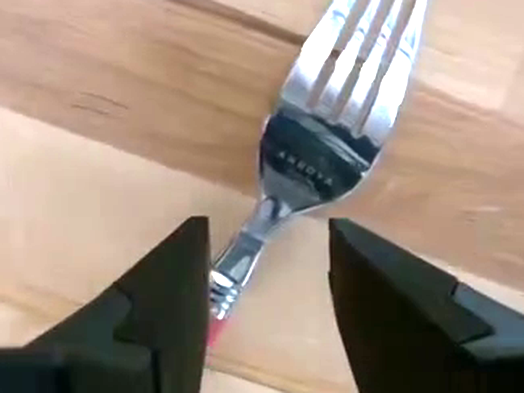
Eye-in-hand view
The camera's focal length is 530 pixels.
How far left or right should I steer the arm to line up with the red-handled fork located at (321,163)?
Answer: right: 14mm
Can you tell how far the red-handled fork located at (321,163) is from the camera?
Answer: 134mm
